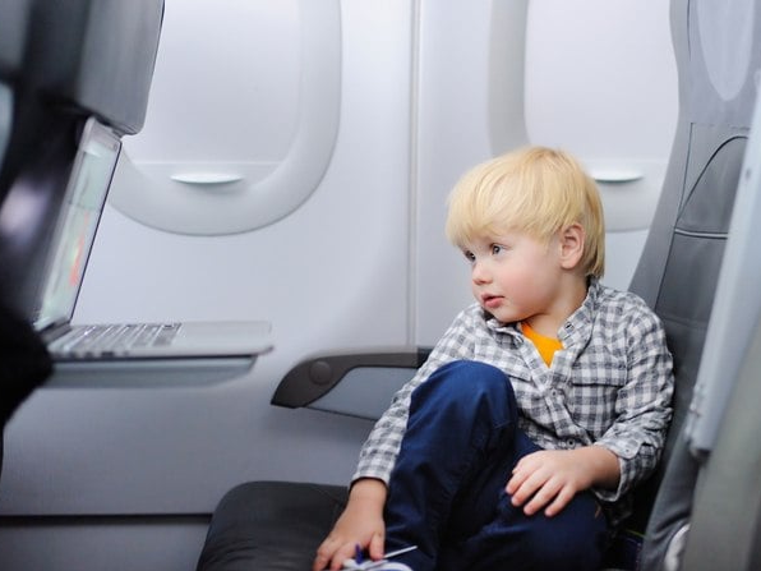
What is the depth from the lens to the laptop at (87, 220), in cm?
125.6
